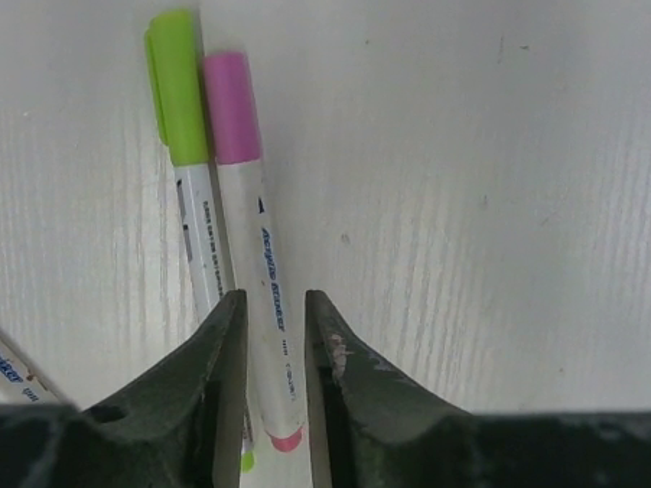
Q: Find a light green cap. Give the pixel, then the depth in mm. Format: JSON
A: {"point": [176, 87], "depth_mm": 152}
Q: What's the range from the camera to the white marker barrel at pixel (263, 253) (mm)? Format: JSON
A: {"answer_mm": 169}
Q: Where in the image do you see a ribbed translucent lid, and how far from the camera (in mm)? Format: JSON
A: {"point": null, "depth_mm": null}
Q: Where in the image can you see the pink cap? Format: JSON
A: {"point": [231, 109]}
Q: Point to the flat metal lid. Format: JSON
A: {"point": null}
